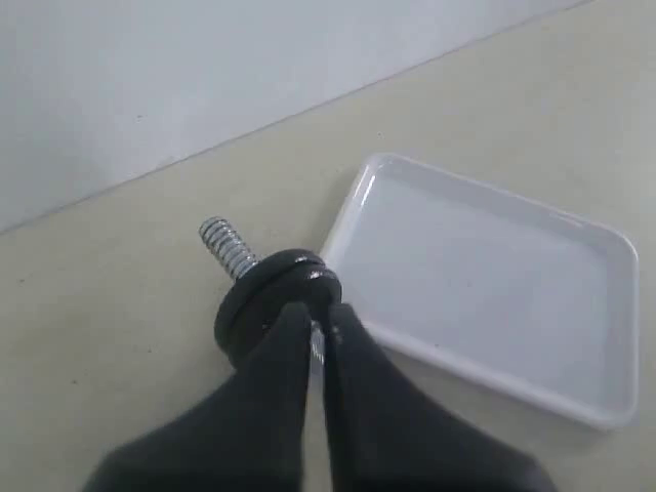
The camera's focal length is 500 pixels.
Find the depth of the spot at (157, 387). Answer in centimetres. around 34.7 centimetres
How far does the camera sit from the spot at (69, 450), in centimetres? around 32.2 centimetres
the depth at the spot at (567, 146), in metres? around 0.526 metres
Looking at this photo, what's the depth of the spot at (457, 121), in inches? around 21.0 inches
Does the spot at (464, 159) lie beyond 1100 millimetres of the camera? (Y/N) N
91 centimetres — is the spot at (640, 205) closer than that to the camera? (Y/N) Y
